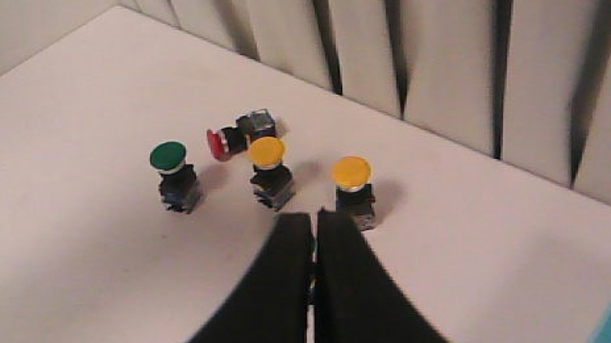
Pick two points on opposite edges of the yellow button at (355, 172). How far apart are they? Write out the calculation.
Physical size ≈ 3.6 cm
Opposite edges: (332, 172), (370, 172)
Size in pixels = 370 - 332 = 38 px
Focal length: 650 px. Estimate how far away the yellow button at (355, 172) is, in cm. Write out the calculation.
Distance from the camera = focal length × physical size / size in pixels = 650 × 3.6 / 38 = 61.6 cm
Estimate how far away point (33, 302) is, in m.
0.645
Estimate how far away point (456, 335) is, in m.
0.567
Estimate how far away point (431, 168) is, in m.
0.710
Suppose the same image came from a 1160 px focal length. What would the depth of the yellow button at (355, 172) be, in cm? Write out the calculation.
Distance from the camera = focal length × physical size / size in pixels = 1160 × 3.6 / 38 = 109.9 cm
